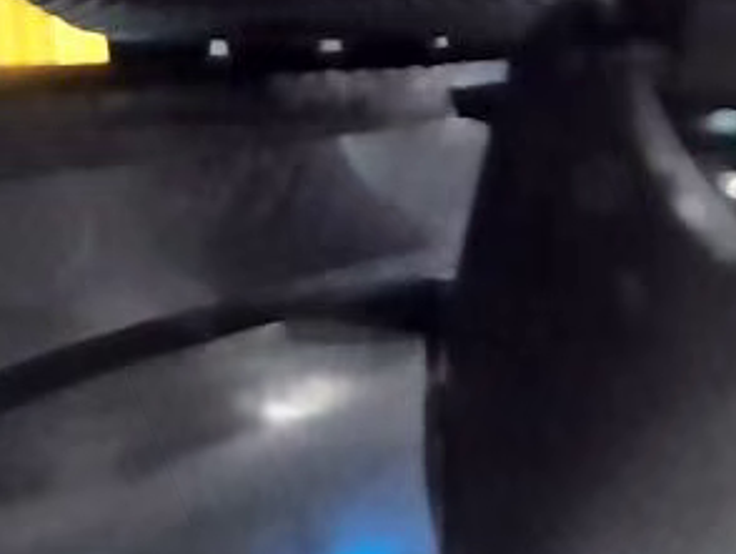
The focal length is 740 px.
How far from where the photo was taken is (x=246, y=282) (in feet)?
0.300

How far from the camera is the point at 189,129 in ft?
0.279

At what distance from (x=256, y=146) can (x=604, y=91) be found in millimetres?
46

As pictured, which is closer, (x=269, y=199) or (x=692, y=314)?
(x=692, y=314)

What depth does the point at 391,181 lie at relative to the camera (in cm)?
9.6

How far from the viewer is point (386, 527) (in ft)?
0.348

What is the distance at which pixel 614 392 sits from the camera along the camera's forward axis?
65mm

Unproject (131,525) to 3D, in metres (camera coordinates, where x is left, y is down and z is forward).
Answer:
(0.029, 0.031, 0.094)

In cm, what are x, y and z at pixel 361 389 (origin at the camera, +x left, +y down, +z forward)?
(0.1, 1.5, 9.9)

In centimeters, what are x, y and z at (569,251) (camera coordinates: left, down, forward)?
(-1.6, -0.2, 6.2)

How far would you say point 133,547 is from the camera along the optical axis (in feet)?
0.314

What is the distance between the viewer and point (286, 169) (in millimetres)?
90

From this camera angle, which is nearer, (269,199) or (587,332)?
(587,332)

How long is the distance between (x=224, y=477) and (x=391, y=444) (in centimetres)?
2.2

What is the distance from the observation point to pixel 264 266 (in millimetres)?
92

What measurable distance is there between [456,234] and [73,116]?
1.99 inches

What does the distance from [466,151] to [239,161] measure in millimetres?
32

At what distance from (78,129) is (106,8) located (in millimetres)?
14

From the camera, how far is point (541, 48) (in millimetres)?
60

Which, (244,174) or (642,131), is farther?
(244,174)
